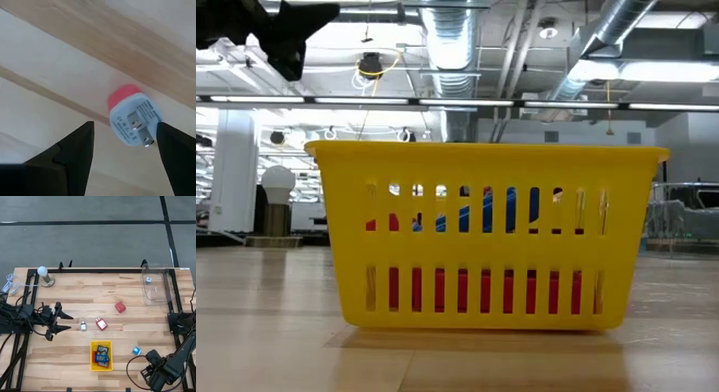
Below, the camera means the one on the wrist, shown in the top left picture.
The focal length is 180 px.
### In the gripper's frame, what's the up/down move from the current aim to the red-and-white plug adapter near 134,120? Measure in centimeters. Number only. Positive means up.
0.5

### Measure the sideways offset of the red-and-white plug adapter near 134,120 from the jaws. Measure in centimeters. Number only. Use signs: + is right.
0.4

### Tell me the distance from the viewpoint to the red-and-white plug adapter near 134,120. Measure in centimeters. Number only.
11.0

